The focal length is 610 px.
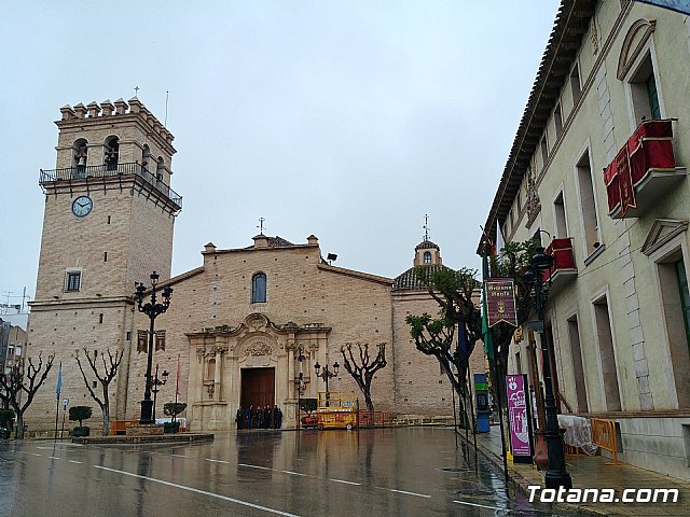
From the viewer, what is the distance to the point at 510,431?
12469mm

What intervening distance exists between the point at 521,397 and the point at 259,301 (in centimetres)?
3032

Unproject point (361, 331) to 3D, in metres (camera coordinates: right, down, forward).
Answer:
(1.07, 4.65, 38.69)

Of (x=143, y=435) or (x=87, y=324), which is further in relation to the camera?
(x=87, y=324)

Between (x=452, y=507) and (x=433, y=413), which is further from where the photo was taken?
(x=433, y=413)

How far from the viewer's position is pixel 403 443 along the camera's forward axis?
20.8m

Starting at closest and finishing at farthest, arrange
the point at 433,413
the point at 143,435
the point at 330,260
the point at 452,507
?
1. the point at 452,507
2. the point at 143,435
3. the point at 433,413
4. the point at 330,260

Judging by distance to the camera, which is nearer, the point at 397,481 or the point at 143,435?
the point at 397,481

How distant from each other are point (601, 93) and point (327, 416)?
77.9ft

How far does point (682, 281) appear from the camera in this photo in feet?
34.2

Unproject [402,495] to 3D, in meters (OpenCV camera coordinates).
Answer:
(0.86, 3.53, 8.98)

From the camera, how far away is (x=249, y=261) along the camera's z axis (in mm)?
41594

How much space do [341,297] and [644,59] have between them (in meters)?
30.0

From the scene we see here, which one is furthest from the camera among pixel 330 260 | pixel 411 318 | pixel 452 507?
pixel 330 260

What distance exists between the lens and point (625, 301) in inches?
484

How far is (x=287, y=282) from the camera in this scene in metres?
40.8

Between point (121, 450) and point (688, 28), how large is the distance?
1733 cm

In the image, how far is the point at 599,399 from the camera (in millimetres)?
14258

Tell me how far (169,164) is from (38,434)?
21581mm

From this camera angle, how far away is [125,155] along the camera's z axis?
136ft

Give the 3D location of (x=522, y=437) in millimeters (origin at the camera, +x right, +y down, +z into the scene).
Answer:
(3623, 3667, 12359)

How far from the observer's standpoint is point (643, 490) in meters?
8.63

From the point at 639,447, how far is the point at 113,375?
3177 centimetres
